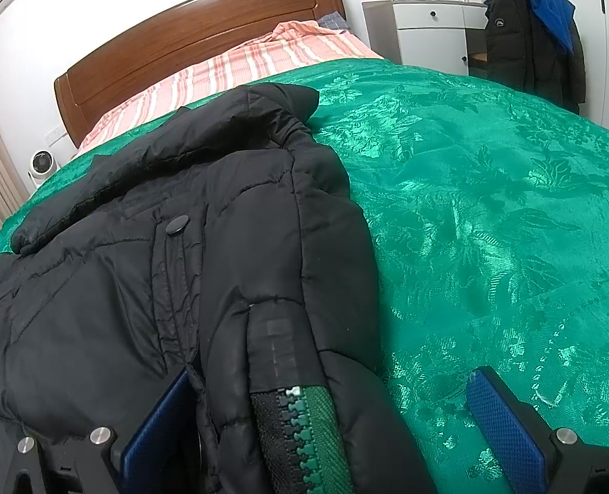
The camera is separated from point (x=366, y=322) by 0.100 metres.
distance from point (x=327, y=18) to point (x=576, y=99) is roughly 1.430 metres
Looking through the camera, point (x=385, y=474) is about 0.059 metres away.
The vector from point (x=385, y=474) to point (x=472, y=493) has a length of 0.041 metres.
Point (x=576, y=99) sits 1.070 metres from the camera.
